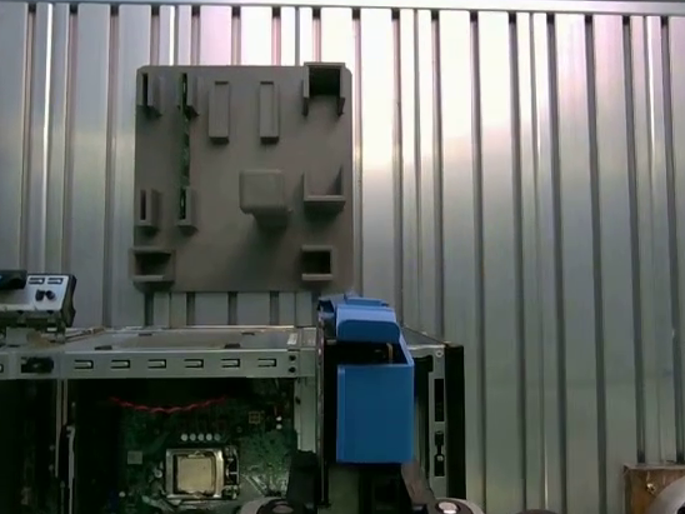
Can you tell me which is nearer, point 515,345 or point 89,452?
point 89,452

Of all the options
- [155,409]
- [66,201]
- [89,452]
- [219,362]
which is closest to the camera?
[219,362]

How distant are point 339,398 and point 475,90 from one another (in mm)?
445

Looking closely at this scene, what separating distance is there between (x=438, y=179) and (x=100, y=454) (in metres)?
0.393

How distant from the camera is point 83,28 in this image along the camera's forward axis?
0.471 meters

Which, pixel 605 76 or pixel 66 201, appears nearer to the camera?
pixel 66 201

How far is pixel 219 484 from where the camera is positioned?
435 mm

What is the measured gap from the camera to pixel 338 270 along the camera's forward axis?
0.472 meters

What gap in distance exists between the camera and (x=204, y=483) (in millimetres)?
433

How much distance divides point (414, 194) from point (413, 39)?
0.156 metres

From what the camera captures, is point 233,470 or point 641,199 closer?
point 233,470

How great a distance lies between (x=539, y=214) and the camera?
0.495m

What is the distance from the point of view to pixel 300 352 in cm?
29.9

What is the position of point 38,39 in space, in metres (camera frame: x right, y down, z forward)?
(-0.294, -0.210, 0.467)

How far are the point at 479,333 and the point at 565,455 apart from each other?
0.147 m

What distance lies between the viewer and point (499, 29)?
504 mm

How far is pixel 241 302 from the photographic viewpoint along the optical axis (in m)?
0.464

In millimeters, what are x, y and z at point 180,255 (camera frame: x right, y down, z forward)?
(-151, -1, 455)

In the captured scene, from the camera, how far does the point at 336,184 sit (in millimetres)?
470

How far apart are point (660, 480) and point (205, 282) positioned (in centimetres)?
47.2

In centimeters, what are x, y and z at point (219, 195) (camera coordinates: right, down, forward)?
(-11.6, -5.8, 46.4)

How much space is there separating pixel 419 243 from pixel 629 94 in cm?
26.6

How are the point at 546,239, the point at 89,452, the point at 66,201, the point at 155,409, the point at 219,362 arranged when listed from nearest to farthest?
1. the point at 219,362
2. the point at 89,452
3. the point at 155,409
4. the point at 66,201
5. the point at 546,239
